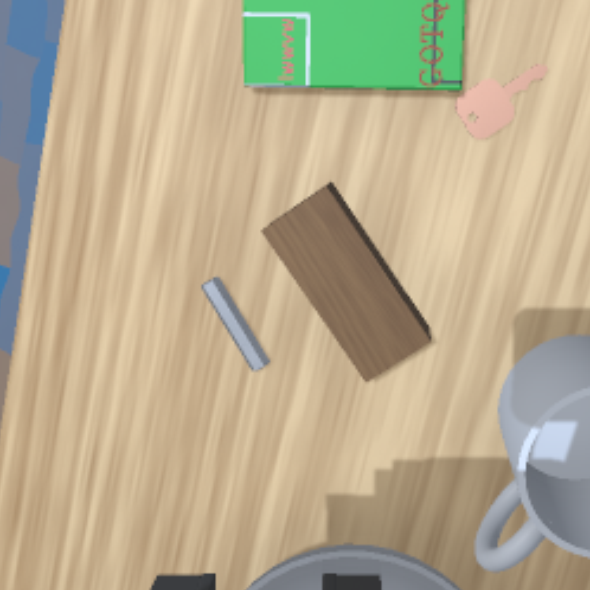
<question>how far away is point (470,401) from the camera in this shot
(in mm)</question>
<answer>around 448 mm</answer>
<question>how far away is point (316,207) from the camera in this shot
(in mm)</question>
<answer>around 409 mm</answer>
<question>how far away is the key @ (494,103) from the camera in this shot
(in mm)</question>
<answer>around 418 mm</answer>
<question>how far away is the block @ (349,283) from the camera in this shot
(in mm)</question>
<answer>around 414 mm</answer>
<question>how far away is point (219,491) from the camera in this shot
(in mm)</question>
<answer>around 470 mm</answer>
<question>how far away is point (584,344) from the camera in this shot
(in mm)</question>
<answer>around 417 mm</answer>
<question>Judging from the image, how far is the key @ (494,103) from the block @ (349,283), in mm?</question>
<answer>around 101 mm</answer>
